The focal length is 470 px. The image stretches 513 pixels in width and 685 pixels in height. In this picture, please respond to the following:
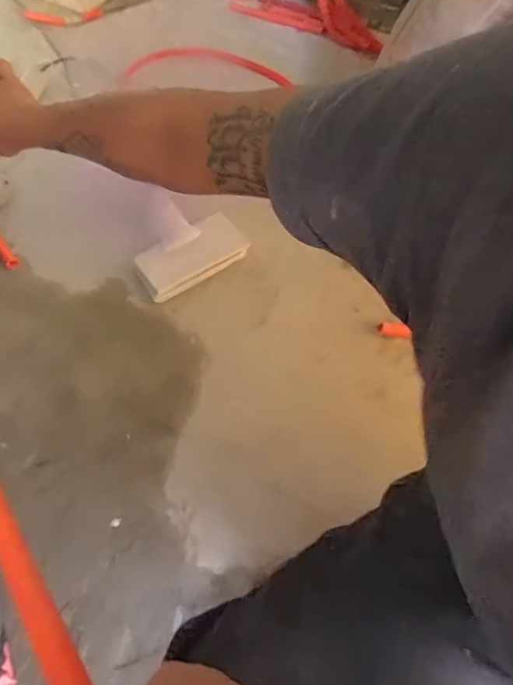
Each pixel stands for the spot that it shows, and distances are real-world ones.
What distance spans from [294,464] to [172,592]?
25.8 cm

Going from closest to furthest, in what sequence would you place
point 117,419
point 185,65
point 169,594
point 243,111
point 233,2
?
1. point 243,111
2. point 169,594
3. point 117,419
4. point 185,65
5. point 233,2

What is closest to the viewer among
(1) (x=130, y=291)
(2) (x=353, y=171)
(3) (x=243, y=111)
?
(2) (x=353, y=171)

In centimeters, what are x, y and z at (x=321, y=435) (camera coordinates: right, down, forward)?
(9.8, 14.7, 81.3)

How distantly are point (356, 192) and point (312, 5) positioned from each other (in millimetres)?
1226

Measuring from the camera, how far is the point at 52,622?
0.36m

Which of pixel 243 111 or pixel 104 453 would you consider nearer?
pixel 243 111

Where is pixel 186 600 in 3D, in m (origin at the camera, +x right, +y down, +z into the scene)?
(-0.108, 0.361, 0.702)

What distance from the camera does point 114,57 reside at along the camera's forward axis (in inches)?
42.87

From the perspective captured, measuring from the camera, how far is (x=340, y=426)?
0.82m

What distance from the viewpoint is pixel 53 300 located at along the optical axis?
84.5 centimetres

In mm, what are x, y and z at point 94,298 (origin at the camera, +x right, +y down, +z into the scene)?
(-316, -85, 856)

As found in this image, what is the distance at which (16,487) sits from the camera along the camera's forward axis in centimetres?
71.2

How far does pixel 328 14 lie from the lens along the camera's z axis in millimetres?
1161

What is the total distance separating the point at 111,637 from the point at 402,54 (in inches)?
41.97

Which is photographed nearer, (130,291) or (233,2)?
(130,291)

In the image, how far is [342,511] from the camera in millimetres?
762

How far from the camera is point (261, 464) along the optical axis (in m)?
0.78

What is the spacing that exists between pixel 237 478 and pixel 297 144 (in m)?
0.61

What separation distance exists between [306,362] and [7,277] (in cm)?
59.4

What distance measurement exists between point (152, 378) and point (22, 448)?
238 mm

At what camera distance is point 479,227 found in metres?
0.20

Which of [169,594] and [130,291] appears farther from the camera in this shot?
[130,291]
